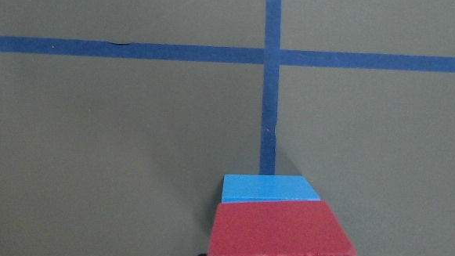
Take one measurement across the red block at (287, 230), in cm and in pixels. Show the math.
Physical size: about 5.2 cm
Opposite edges: (212, 230), (342, 230)
Size in pixels = 342 - 212 = 130 px
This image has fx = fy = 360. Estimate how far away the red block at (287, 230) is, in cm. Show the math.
Distance from the camera = focal length * physical size / size in pixels = 360 * 5.2 / 130 = 14.4 cm
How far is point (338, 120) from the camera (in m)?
0.234
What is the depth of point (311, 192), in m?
0.203
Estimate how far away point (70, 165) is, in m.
0.226
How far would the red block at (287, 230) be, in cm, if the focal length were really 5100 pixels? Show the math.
Distance from the camera = focal length * physical size / size in pixels = 5100 * 5.2 / 130 = 204.0 cm
